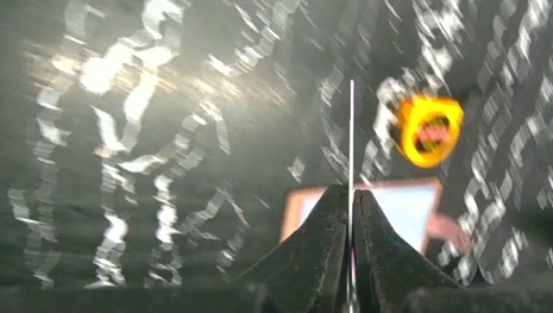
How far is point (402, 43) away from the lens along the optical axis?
396 mm

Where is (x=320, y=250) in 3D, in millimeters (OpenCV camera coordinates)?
(8, 18, 97)

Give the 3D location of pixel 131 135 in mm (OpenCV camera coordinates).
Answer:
(-91, -14, 345)

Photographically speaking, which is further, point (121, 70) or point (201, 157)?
point (201, 157)

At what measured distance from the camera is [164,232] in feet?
1.27

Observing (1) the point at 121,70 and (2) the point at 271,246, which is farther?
(2) the point at 271,246

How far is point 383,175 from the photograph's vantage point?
0.45m

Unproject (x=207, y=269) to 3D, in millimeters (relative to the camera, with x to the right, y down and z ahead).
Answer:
(-52, 88, 416)

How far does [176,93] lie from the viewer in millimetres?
345

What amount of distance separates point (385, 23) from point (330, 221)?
0.988ft

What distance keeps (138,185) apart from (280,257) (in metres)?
0.28

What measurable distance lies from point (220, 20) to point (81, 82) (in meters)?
0.09

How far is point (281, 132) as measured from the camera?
38.8 cm

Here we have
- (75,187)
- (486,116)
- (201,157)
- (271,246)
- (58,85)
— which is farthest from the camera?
(486,116)

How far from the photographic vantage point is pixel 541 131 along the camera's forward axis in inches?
20.29

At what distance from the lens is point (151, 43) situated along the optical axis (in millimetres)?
325

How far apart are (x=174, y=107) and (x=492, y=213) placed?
37.1 cm

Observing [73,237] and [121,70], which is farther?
[73,237]

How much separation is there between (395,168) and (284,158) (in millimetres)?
112

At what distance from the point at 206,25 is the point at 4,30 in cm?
10.8

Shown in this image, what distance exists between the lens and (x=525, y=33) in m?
0.45

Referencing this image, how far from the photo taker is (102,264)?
378 mm

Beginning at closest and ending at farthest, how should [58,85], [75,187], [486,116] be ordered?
[58,85] → [75,187] → [486,116]
